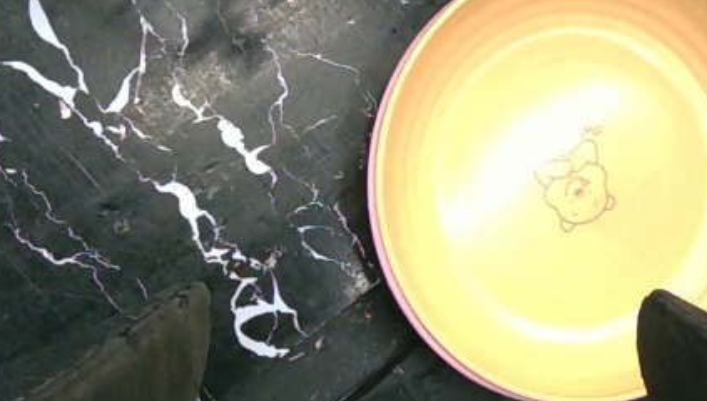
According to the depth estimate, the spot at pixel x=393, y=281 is 30 centimetres from the camera.
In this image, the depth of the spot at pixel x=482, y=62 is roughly 32 centimetres.
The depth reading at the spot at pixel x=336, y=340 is 33 centimetres.
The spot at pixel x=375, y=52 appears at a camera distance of 33 centimetres.
